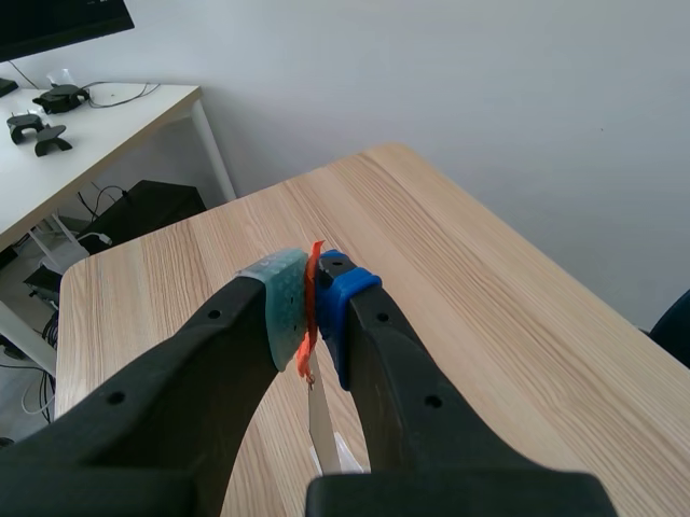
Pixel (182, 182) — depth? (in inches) Around 54.2 in
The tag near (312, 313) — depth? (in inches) Around 4.9 in
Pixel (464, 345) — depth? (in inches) Around 18.4 in
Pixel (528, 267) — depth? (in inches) Around 21.1 in
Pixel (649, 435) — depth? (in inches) Around 14.8 in
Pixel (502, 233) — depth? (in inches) Around 23.1 in
